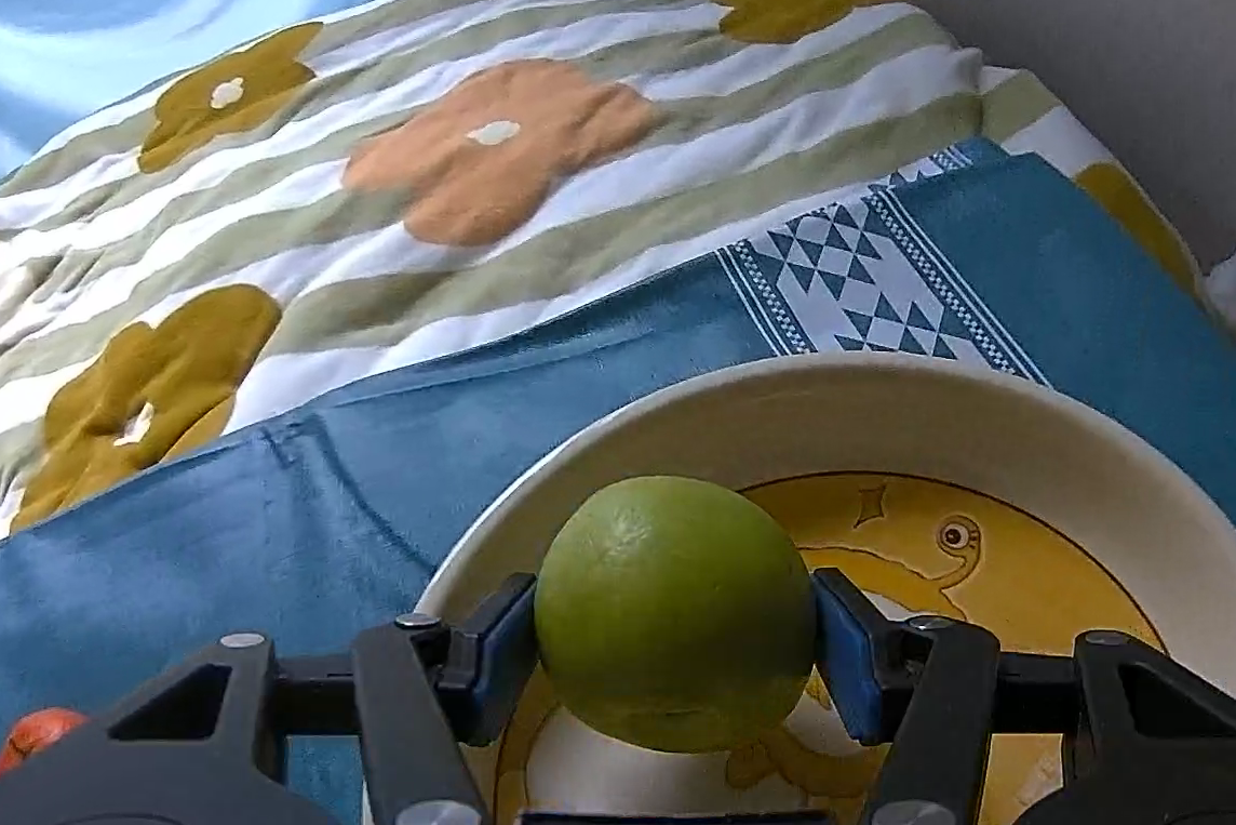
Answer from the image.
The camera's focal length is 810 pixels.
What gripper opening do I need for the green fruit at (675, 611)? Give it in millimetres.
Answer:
47
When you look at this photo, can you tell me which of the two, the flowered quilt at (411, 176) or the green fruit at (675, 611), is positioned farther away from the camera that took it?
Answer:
flowered quilt
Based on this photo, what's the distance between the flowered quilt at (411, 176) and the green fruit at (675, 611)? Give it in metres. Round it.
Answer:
0.65
